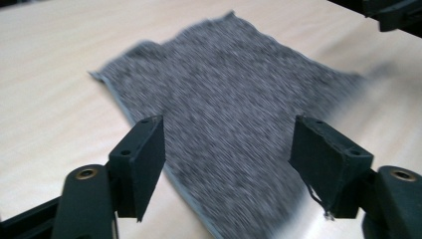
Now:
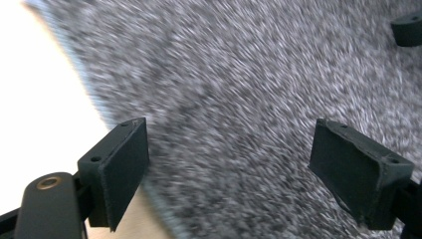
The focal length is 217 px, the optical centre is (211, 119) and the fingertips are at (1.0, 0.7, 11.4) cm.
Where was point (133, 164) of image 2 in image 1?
[154, 160]
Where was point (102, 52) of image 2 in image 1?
[136, 102]
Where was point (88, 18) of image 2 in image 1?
[128, 84]
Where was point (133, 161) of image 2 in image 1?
[154, 157]
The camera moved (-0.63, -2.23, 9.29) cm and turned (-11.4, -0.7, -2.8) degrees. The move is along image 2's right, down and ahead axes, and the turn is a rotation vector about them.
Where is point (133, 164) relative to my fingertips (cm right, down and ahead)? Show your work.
Match in image 1: (154, 160)
Lens distortion: small
With the camera's turn undone = (154, 160) rotated by (11.4, 0.7, 2.8) degrees = (157, 114)
Shift in y = 114 − 164 = -50 px
Pixels from centre = 114 − 119 = -5 px
Depth = (focal length × move down − pixels from centre × move ahead) ÷ shift = (217 × (-2.23) − (-5) × 9.29) ÷ (-50) = (-483.91 − (-46.45)) ÷ (-50) = -437.46 ÷ (-50) = 8.7 cm
Right of the camera = (x − centre x) × depth ÷ focal length = (133 − 211) × 8.7 ÷ 217 = -3.1 cm
Down from the camera = (y − centre y) × depth ÷ focal length = (164 − 119) × 8.7 ÷ 217 = 1.8 cm
Offset = (right, down, depth) − fingertips = (-3.1, 1.8, 8.7) − (1.0, 0.7, 11.4) = (-4.1, 1.1, -2.7) cm
If I closed now, would that point be between the fingertips? maybe
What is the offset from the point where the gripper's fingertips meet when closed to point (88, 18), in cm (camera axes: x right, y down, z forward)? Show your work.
Match in image 1: (128, 84)
Lens distortion: small
With the camera's turn undone = (128, 84) rotated by (11.4, 0.7, 2.8) degrees = (129, 34)
Shift in x = 129 − 88 = 41 px
Pixels from centre = 129 − 211 = -82 px
Depth = (focal length × move right − pixels from centre × move ahead) ÷ shift = (217 × (-0.63) − (-82) × 9.29) ÷ 41 = (-136.71 − (-761.78)) ÷ 41 = 625.07 ÷ 41 = 15.2 cm
Right of the camera ≈ -8.7 cm
Down from the camera ≈ -7.2 cm
Offset = (right, down, depth) − fingertips = (-8.7, -7.2, 15.2) − (1.0, 0.7, 11.4) = (-9.7, -7.9, 3.8) cm
If I closed now, would that point be between the fingertips? no
